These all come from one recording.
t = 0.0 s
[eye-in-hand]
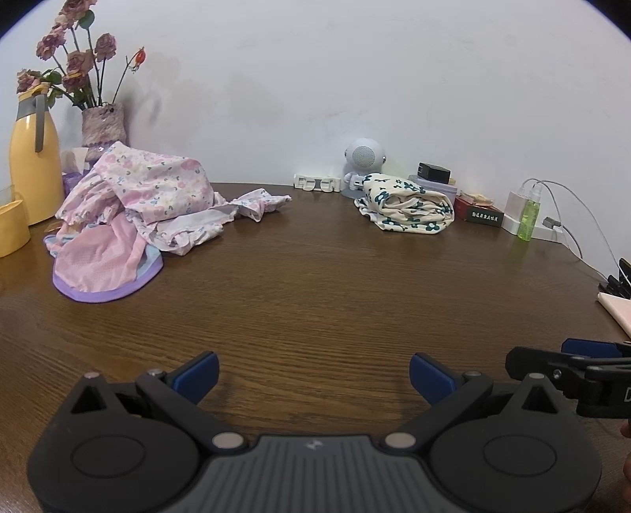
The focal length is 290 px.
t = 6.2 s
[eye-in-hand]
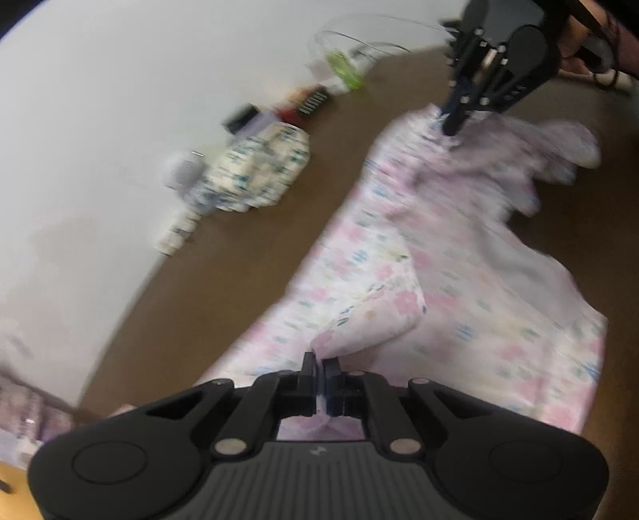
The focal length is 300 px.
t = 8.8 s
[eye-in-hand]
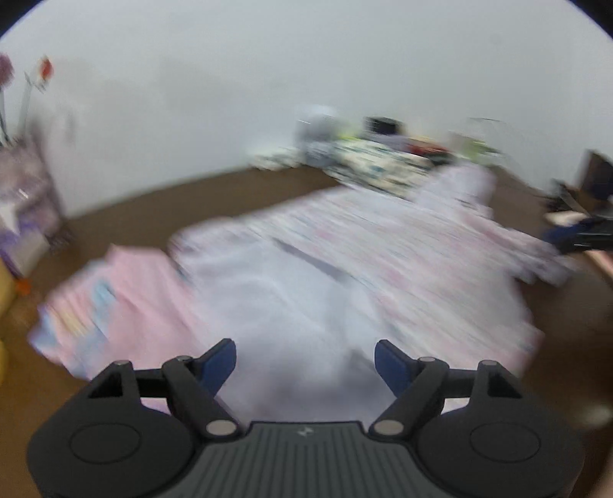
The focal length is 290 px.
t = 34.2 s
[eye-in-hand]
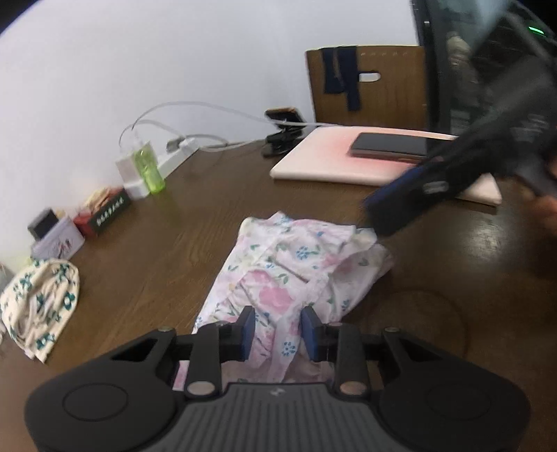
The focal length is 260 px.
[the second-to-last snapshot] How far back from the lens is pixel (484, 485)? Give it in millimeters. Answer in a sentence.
The estimated depth of pixel (484, 485) from the camera is 34 mm.
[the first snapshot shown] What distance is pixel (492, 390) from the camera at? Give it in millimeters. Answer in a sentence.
Along the camera's viewing axis, pixel (492, 390) is 80 mm out.
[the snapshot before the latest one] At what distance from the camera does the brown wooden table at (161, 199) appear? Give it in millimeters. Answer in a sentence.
The distance between the lens and the brown wooden table at (161, 199) is 501 mm.
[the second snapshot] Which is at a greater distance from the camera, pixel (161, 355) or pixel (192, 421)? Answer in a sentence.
Looking at pixel (161, 355) and pixel (192, 421), the one further back is pixel (161, 355).
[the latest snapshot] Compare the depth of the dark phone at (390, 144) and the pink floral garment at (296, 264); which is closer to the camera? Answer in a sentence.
For the dark phone at (390, 144) versus the pink floral garment at (296, 264), closer to the camera is the pink floral garment.
